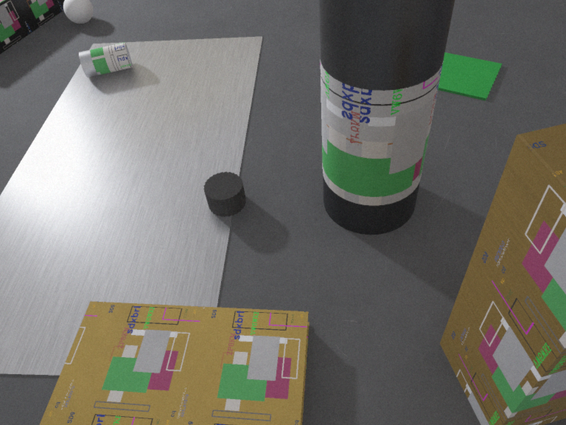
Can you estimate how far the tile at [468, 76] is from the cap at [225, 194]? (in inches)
13.4 inches
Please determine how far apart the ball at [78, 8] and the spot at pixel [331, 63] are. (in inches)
22.2 inches
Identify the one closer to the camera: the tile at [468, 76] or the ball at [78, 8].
The tile
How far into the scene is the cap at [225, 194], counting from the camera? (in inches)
17.7 inches
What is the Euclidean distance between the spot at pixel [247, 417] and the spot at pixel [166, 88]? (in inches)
17.2 inches
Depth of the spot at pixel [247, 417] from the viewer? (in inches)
12.6 inches
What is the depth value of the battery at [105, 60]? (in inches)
24.7 inches
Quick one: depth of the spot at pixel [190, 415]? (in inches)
12.7 inches
